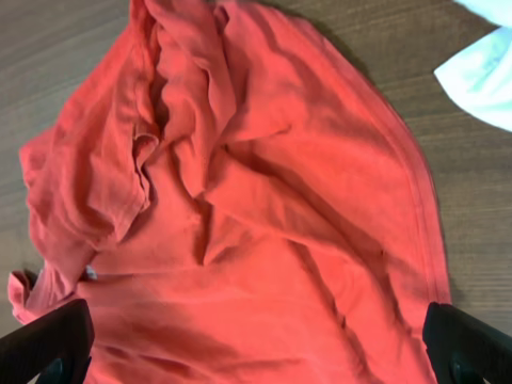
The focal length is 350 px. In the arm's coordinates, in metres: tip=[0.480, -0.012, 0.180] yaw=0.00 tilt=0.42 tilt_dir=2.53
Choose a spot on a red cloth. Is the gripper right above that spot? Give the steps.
Red cloth: at (227, 177)
Spot straight below the gripper: (350, 193)
Offset right in the image ~ -0.100 m
Offset up in the image ~ 0.009 m
Image right, in the arm's axes = (cos(yaw), sin(yaw)) = (cos(0.00), sin(0.00)) = (1.000, 0.000)
Image up, in the arm's axes = (-sin(yaw), cos(yaw)) = (0.000, 1.000)
Move = offset right * image right + offset up * image up = -0.100 * (1.000, 0.000) + 0.009 * (0.000, 1.000) = (-0.100, 0.009) m
New position = tip + move = (0.480, -0.012) + (-0.100, 0.009) = (0.380, -0.003) m
Length of the move = sqrt((-0.100)**2 + 0.009**2) = 0.100 m
Lined up (within 0.02 m)? 0.100 >= 0.02, so no
